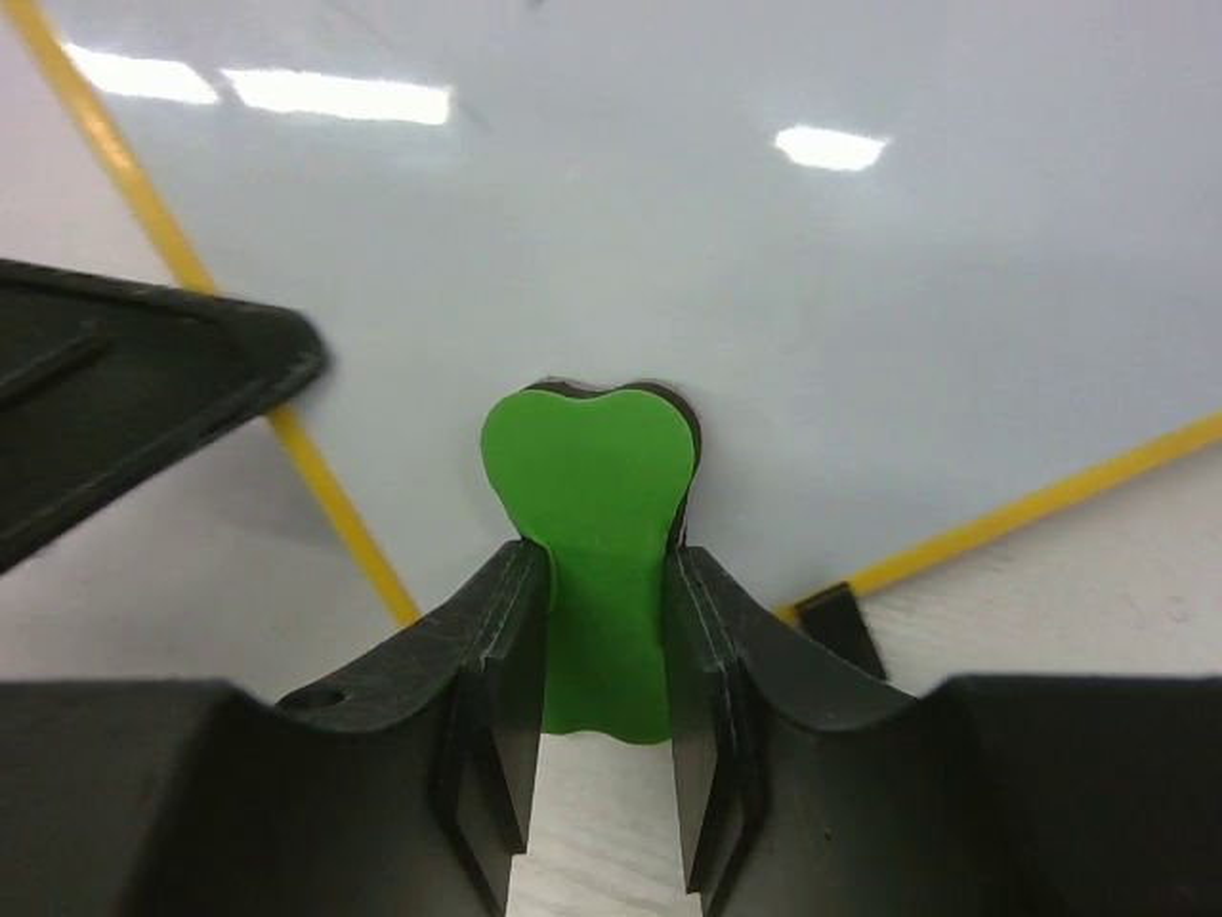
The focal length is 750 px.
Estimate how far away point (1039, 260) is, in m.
0.148
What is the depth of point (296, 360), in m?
0.141
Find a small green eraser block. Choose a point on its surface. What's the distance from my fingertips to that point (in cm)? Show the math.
Where the fingertips would meet: pixel (592, 550), depth ≈ 14.9 cm
Small green eraser block: pixel (592, 472), depth ≈ 13.6 cm
Ahead = object depth - fingertip depth = 13.6 - 14.9 = -1.3 cm
Right of the fingertips ≈ 0.0 cm
Down from the fingertips ≈ -1.6 cm
Straight-line distance = √(ahead² + right² + down²) = √((-1.3)² + 0.0² + (-1.6)²) = 2.1 cm
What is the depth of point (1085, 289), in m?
0.149
